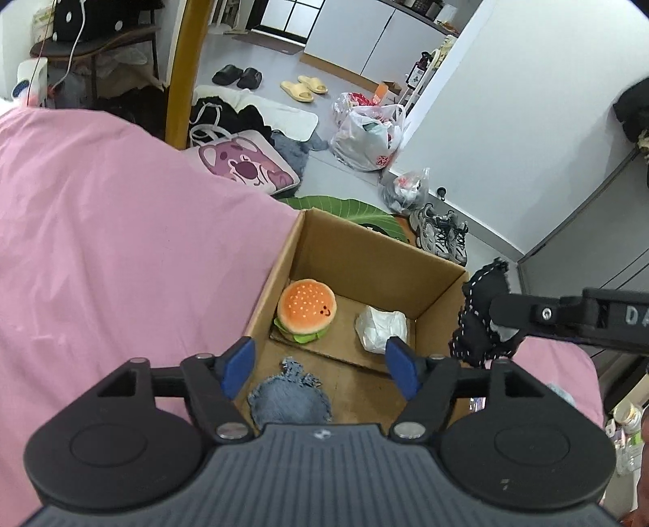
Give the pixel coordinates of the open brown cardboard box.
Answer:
(357,260)

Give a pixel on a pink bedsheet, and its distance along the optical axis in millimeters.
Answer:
(102, 227), 243 millimeters

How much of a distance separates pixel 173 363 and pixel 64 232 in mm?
181

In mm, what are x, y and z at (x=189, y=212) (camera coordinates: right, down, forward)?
(-140, -62, 295)

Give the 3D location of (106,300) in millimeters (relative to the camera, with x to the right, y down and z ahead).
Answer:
(-186, 26, 212)

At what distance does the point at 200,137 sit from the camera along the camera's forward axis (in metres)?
0.91

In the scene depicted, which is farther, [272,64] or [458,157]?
[272,64]

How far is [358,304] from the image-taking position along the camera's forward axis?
0.983 ft

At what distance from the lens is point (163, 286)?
244 millimetres

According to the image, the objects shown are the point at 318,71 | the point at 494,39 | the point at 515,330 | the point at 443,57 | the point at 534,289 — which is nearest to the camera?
the point at 515,330

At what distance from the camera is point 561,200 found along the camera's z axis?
106.3 centimetres

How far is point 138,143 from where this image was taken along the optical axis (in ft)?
1.03

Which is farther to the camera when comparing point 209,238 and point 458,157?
point 458,157

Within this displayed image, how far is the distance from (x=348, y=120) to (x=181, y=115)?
0.69 meters

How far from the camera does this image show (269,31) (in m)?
2.10

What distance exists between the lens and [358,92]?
1855 millimetres

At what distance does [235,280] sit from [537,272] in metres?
1.53

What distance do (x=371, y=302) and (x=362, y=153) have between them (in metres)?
1.04

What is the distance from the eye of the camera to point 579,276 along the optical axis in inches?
37.88
